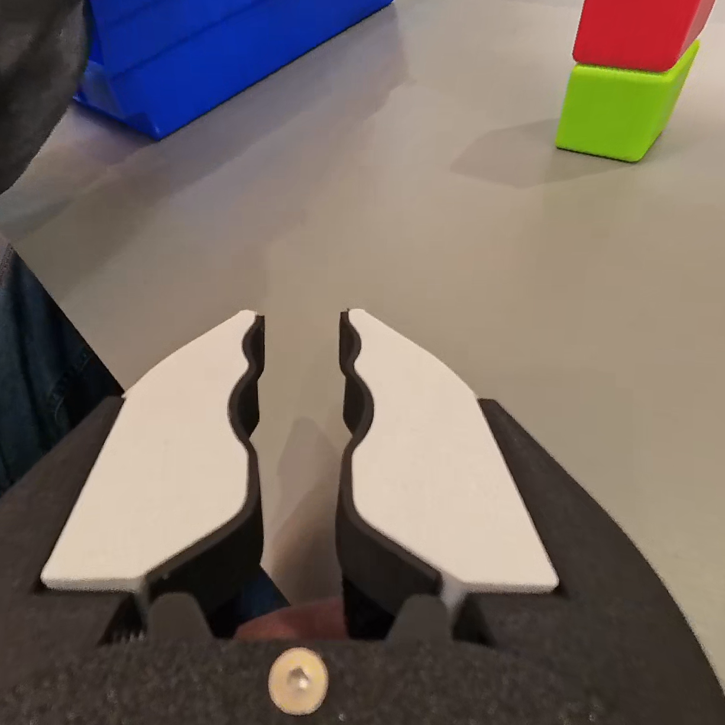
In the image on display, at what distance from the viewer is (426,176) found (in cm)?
26.5

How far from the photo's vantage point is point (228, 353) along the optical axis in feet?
0.337

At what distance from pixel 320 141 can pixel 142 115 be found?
4.96 inches

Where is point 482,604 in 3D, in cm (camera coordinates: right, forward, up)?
(1.5, 6.4, -3.1)

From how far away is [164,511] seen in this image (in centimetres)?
6.9

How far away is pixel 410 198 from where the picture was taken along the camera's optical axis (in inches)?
10.04

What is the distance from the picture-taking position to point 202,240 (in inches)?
9.91

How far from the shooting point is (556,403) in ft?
0.579

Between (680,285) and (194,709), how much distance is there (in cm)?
21.9

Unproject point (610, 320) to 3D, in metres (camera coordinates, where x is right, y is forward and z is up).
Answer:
(0.093, 0.196, 0.016)

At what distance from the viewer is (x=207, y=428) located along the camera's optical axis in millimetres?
84

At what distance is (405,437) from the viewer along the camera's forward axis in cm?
8.7

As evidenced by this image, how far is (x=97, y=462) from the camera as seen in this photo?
0.075m

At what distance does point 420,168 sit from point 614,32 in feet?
0.324

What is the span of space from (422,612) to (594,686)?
19 millimetres

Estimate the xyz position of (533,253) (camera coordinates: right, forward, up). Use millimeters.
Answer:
(74, 222, 49)

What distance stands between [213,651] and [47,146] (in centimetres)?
42.6
